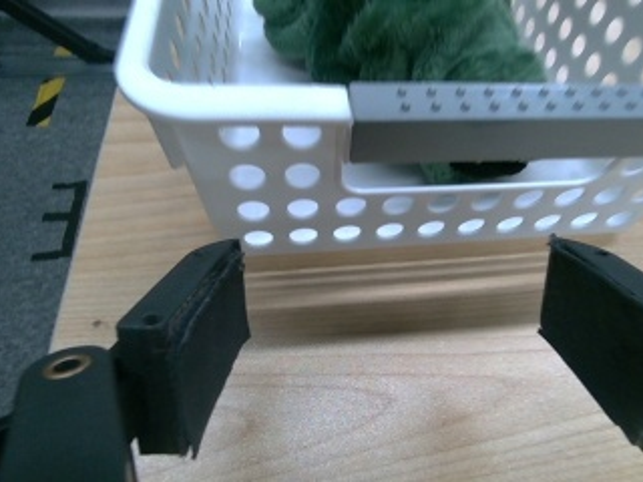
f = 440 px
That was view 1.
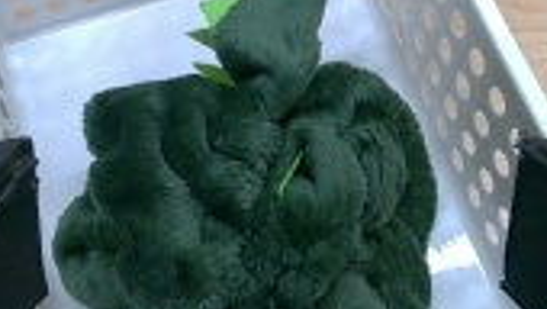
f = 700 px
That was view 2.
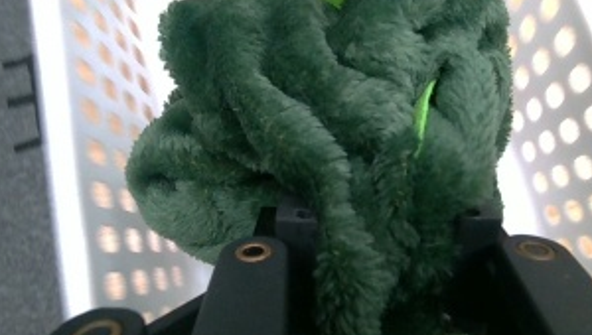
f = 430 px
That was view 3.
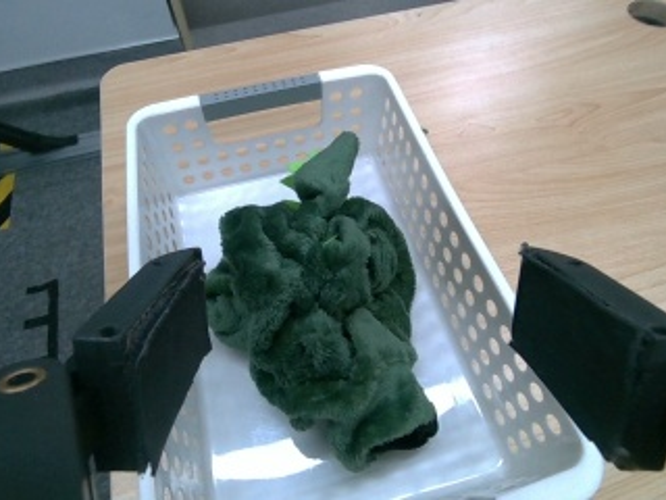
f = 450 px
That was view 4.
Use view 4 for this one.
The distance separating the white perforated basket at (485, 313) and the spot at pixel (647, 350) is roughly 164 mm.
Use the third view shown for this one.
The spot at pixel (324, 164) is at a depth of 76 mm.
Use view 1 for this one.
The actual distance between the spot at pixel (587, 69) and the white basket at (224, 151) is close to 168 mm.
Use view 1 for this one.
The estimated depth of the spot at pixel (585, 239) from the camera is 165 mm.
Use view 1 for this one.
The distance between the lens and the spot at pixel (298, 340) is 141 mm.
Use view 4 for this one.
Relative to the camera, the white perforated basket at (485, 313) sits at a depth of 228 mm.
